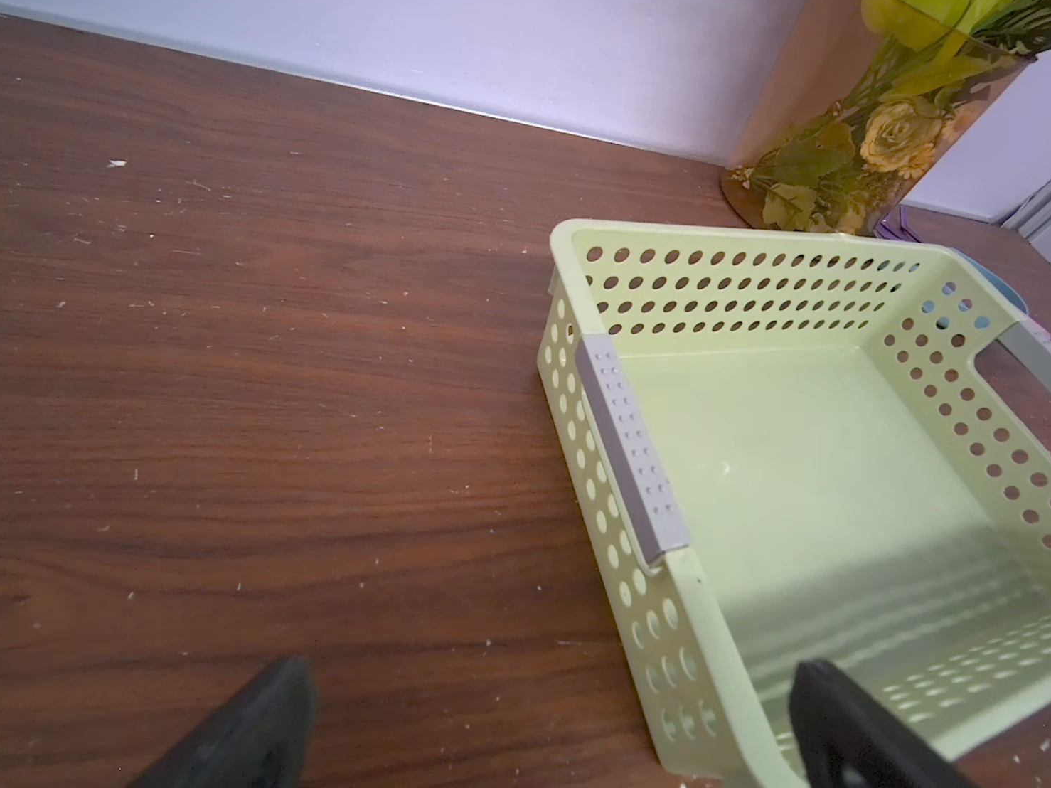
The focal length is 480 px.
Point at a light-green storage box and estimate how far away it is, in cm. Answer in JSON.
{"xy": [826, 501], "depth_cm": 27.7}
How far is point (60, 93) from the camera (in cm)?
31.1
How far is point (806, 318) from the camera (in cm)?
33.9
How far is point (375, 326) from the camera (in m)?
0.27
